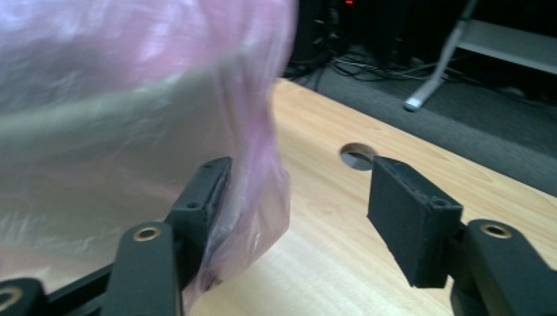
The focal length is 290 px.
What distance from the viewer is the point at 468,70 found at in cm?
178.2

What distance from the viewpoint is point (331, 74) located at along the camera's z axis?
1.809 meters

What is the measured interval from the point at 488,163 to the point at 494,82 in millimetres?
764

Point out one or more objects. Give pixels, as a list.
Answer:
- pink bag (262,191)

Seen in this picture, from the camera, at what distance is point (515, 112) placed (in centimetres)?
157.4

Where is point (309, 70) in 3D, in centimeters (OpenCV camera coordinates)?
(19.6, -54.3, 177.6)

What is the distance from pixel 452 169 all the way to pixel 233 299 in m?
0.291

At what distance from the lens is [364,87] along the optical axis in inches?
67.47

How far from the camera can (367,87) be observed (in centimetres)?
171.4

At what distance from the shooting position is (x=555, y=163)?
1297mm

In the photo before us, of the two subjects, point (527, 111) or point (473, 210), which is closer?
point (473, 210)

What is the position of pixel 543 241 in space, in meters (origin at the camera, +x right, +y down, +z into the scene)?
(0.261, 0.082, 0.279)

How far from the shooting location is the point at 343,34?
1.905 m

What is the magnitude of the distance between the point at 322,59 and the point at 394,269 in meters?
1.695

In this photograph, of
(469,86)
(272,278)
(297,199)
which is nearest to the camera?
(272,278)

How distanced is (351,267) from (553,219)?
230 millimetres

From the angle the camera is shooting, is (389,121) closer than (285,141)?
No

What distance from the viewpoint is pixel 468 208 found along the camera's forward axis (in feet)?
0.995
